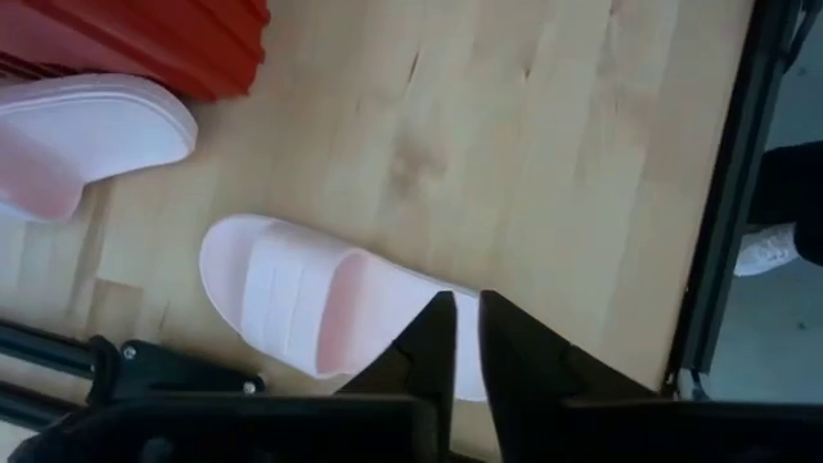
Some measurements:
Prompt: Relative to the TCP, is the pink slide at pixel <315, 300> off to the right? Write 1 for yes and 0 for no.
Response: 0

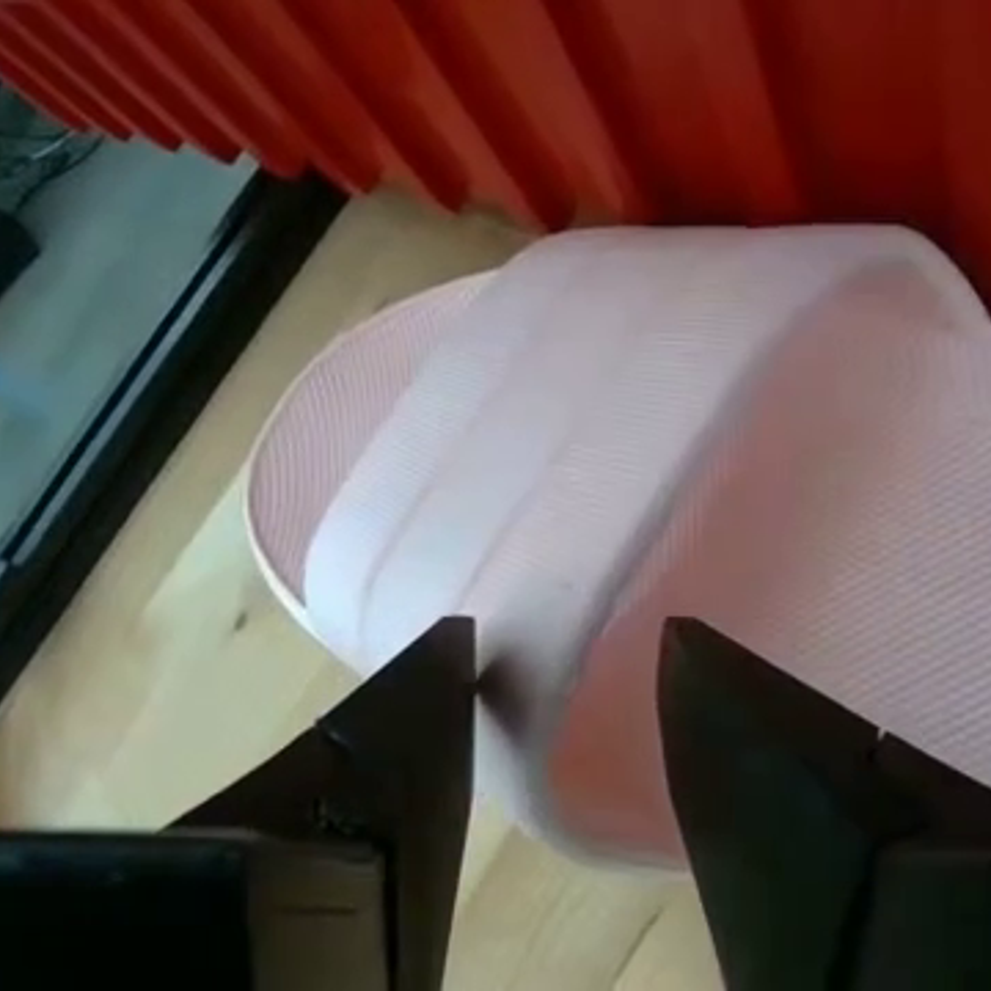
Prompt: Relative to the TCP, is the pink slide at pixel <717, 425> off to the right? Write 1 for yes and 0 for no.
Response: 1

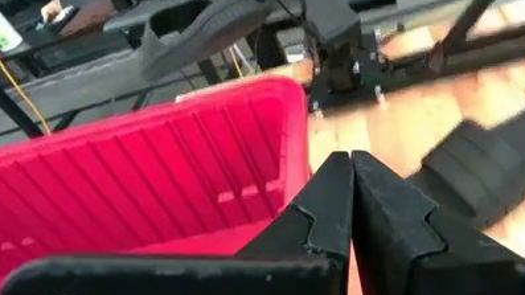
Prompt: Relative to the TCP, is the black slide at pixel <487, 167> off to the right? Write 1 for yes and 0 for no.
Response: 1

